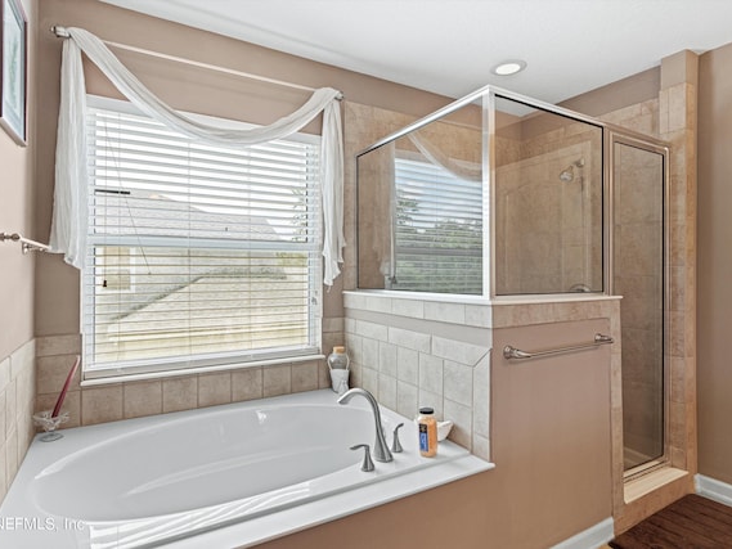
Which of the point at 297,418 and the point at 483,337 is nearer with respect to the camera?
the point at 483,337

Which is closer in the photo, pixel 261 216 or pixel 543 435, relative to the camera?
pixel 543 435

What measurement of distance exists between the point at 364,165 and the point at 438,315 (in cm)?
113

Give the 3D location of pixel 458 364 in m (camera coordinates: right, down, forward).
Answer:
(0.40, 0.39, 1.86)

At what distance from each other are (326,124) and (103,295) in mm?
1507

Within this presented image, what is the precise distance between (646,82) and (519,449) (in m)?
2.44

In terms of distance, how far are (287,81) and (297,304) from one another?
1298 mm

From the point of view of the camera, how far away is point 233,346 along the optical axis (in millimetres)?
2354

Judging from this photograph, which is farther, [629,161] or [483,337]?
[629,161]

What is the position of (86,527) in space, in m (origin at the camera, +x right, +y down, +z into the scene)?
(-0.81, 0.74, 1.21)

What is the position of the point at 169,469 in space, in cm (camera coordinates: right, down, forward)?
(-92, 91, 195)

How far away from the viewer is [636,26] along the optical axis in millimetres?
2240

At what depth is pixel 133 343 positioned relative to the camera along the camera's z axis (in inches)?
82.6

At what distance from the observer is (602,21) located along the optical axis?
7.17 feet

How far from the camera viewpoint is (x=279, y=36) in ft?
7.46

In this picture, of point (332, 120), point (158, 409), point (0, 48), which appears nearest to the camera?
point (0, 48)

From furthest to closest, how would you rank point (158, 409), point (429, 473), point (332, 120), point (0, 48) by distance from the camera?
point (332, 120), point (158, 409), point (429, 473), point (0, 48)

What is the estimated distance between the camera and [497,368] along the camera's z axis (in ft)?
5.67

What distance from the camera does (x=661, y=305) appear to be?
256 cm

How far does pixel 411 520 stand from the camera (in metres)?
1.50

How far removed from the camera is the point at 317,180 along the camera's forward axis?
2.58 metres

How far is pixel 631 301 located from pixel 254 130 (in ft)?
7.48

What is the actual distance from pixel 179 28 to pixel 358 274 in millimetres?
1635
